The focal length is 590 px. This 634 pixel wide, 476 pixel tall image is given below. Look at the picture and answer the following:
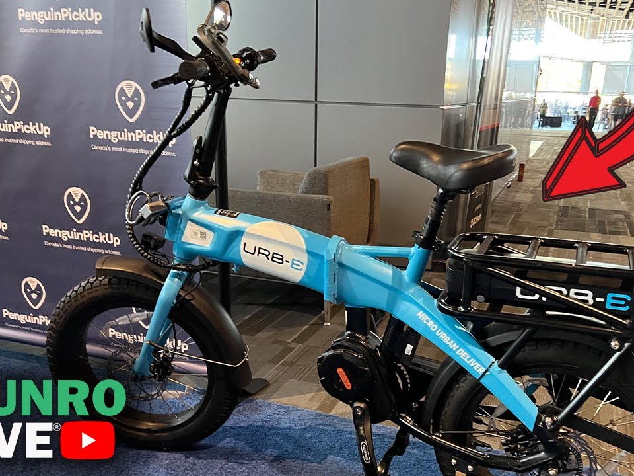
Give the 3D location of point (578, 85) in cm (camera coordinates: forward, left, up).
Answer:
(540, -243, 142)

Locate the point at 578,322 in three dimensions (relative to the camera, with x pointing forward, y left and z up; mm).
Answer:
(1304, -590, -191)

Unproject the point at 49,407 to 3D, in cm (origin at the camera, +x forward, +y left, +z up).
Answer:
(215, 94, -60)

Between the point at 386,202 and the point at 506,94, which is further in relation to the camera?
the point at 506,94

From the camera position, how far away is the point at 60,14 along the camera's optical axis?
2016 mm

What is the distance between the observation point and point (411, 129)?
3.74 m

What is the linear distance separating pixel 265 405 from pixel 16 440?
0.81 meters

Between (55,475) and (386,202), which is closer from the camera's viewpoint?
(55,475)

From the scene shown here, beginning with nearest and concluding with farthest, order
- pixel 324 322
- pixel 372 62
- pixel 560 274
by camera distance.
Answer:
pixel 560 274, pixel 324 322, pixel 372 62

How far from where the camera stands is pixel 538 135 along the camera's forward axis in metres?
7.35

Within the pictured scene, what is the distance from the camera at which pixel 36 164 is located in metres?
2.22

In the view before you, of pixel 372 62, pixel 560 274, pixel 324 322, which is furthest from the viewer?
pixel 372 62

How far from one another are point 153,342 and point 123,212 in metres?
0.54

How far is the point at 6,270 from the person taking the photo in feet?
7.92

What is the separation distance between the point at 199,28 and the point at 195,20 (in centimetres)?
266

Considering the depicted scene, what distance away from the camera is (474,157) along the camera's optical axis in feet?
4.60

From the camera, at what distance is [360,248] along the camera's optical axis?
1607mm

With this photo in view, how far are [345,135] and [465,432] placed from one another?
2.69 meters

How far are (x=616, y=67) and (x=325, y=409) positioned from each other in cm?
399

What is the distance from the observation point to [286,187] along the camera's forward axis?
3.61 meters

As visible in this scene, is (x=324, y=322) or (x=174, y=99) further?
(x=324, y=322)

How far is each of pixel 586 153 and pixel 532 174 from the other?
13.7ft

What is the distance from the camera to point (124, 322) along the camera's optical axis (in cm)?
214
